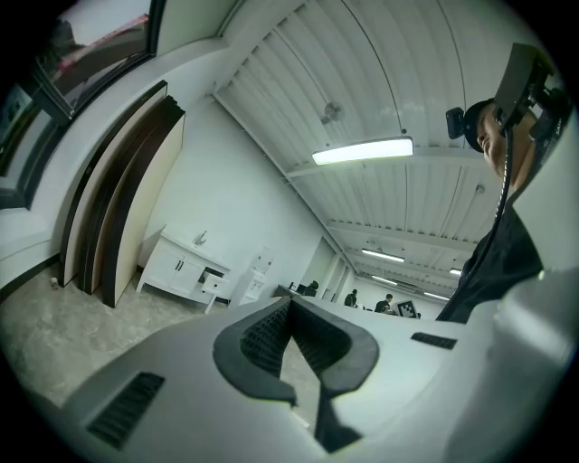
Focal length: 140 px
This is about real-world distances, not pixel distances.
The point at (343, 120) and the point at (257, 216) sit about two hundred six centimetres from each other.
The depth of the point at (317, 269) is four hundred fifty centimetres.
From the lens, the point at (343, 120) is about one hundred thirty-eight centimetres away.
